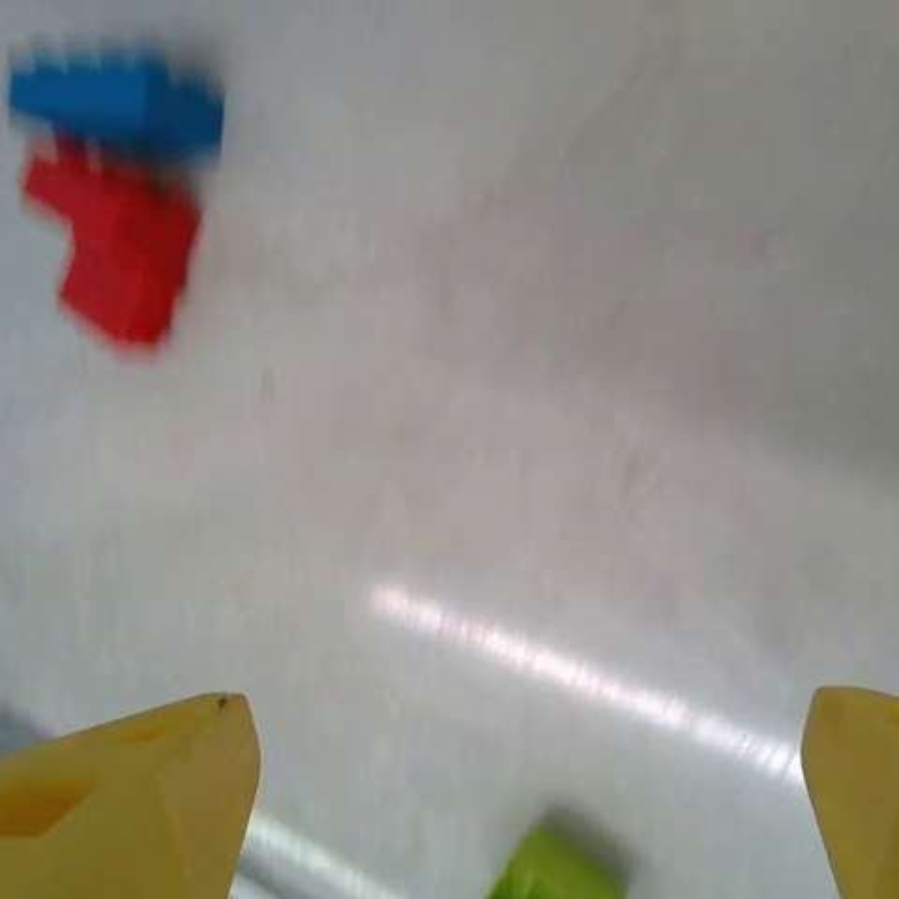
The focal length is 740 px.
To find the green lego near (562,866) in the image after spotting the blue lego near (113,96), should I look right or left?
right
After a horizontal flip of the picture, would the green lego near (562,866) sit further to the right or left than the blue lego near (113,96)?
left
